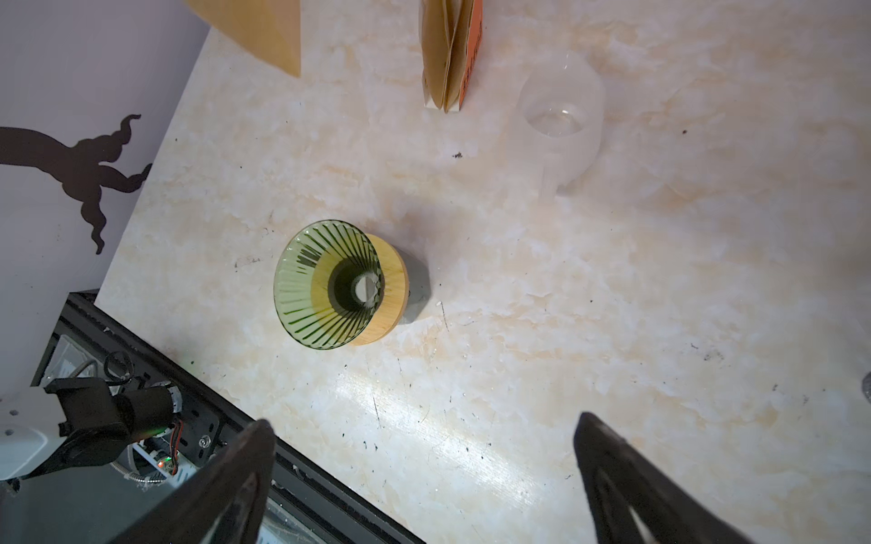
Q: How far away is the dripper near <328, 282> from the hand's fingertips?
(a) 21.8 cm
(b) 13.1 cm
(c) 7.9 cm
(d) 36.3 cm
A: (a) 21.8 cm
